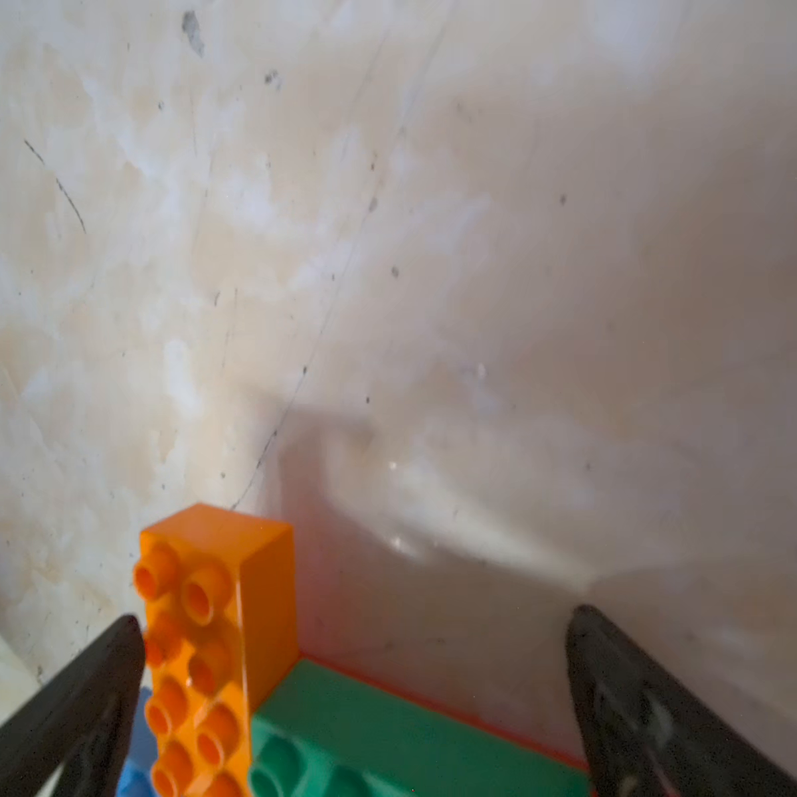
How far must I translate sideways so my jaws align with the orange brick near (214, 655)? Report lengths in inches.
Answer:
Left 1.1 inches
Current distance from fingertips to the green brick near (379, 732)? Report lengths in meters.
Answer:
0.021 meters
